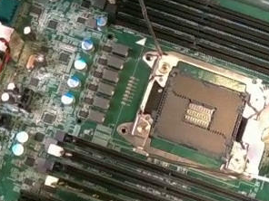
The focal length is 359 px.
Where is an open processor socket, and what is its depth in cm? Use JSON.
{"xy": [197, 111], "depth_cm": 25.7}
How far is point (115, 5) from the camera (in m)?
0.246
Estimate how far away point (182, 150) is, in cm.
25.5
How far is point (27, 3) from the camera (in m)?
0.267
